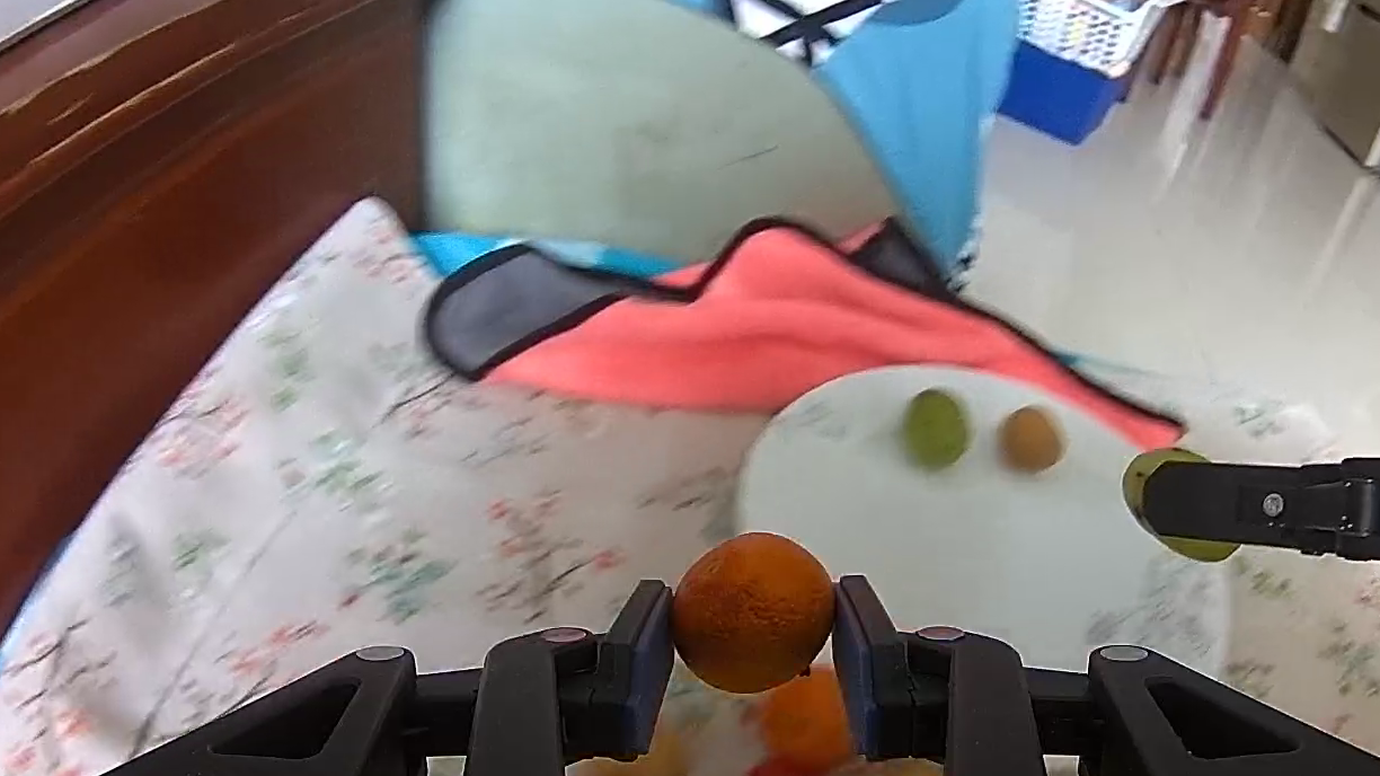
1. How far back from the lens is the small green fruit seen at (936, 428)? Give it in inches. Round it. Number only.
14
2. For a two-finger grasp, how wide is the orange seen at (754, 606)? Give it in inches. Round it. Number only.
1
